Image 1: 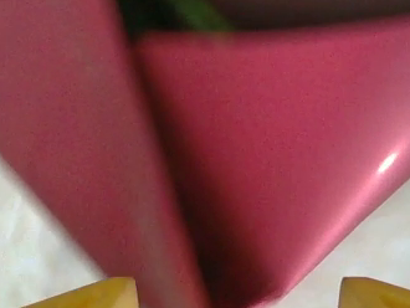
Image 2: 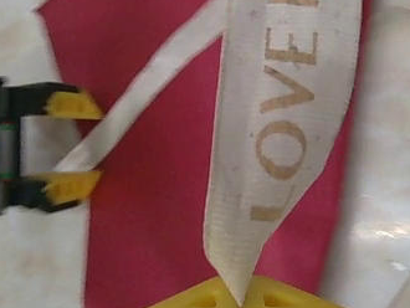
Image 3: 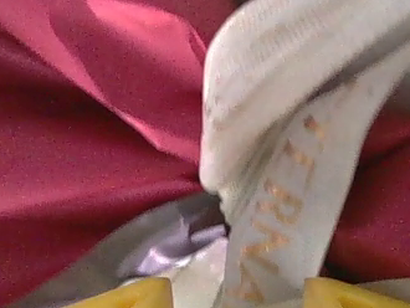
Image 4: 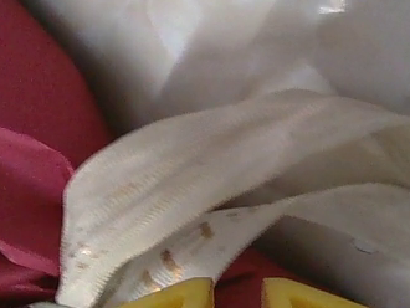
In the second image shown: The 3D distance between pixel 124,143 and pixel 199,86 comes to 8.4 cm.
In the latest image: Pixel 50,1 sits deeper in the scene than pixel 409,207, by 2.1 cm.
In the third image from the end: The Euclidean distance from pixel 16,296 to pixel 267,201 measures 46.8 cm.
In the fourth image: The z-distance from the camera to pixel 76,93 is 12.1 cm.
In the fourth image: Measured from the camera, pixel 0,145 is 10.7 cm away.
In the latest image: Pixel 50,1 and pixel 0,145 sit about 4.3 cm from each other.
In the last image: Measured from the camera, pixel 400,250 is 11.8 cm away.
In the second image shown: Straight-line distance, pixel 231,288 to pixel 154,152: 29.5 cm.
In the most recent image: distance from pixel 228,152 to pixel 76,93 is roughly 4.6 cm
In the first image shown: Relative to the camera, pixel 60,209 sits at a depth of 32.4 cm.
